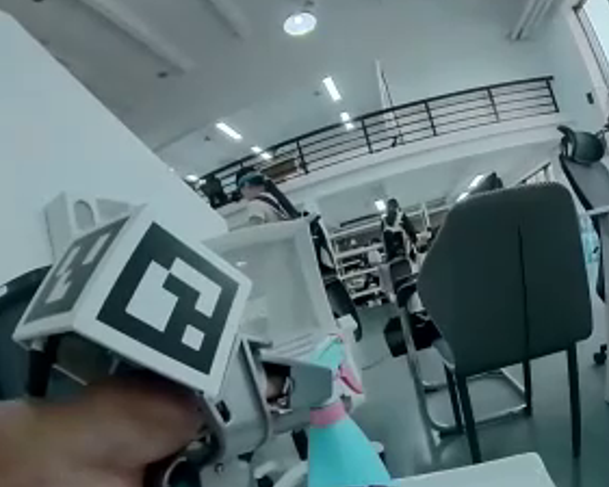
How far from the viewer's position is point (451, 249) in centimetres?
66.0

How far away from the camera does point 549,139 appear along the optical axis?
14.614 feet

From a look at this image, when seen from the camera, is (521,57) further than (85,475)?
Yes

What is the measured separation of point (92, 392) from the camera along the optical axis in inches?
4.83

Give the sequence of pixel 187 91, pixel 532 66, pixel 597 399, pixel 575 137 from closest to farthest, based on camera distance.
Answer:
pixel 597 399
pixel 575 137
pixel 532 66
pixel 187 91

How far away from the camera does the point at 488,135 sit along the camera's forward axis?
4.772 metres

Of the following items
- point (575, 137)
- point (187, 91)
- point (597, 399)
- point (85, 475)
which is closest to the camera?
point (85, 475)

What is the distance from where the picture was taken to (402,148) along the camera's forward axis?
5318 mm

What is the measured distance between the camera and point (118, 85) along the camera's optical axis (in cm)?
603.7

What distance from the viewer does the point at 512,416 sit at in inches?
38.98

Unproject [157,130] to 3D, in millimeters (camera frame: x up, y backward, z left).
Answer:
(2294, -6545, 2917)

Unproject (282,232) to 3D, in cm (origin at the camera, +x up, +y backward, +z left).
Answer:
(2.6, -80.0, 5.2)

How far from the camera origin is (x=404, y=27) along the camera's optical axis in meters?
5.210

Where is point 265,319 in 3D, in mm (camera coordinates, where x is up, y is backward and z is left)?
(-194, -846, 105)

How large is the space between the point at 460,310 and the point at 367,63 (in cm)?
601.5

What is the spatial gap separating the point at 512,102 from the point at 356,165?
2800 millimetres

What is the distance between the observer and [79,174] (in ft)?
8.377

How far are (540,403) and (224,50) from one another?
6749 mm

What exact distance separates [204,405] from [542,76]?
6745 mm

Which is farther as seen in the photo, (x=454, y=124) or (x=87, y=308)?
(x=454, y=124)

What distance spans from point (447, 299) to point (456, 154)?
5.100 meters

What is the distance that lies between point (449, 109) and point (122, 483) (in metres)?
6.238

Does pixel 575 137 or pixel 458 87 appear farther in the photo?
pixel 458 87
